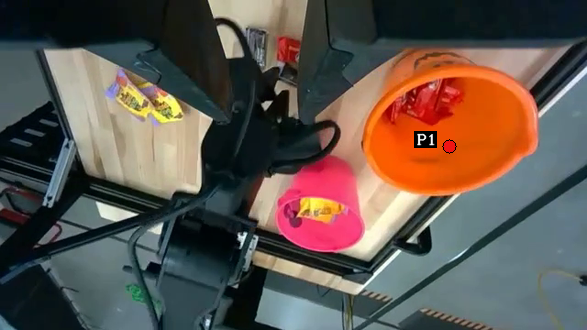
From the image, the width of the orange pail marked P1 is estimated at 16 centimeters.
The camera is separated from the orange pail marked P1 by 39 centimeters.
